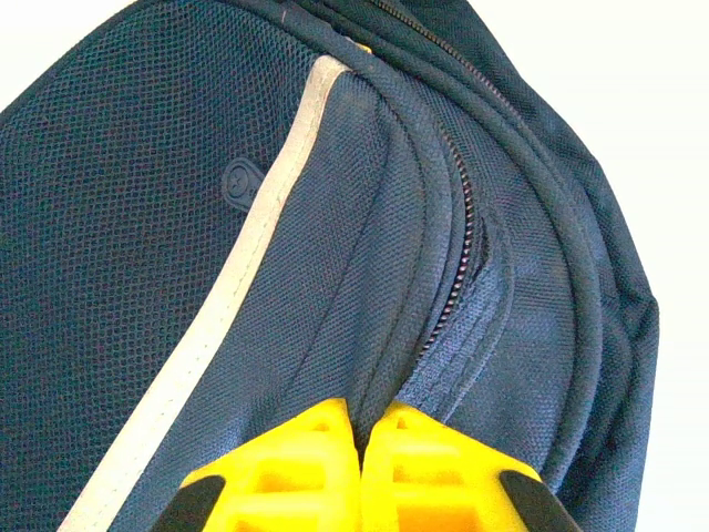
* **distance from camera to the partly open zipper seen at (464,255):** 10.1 centimeters
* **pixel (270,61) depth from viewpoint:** 12.6 centimeters
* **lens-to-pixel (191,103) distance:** 13.2 centimeters
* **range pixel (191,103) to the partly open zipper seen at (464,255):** 9.4 centimeters
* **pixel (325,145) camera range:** 11.7 centimeters
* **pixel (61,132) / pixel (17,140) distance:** 1.3 centimeters
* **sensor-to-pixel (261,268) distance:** 11.5 centimeters
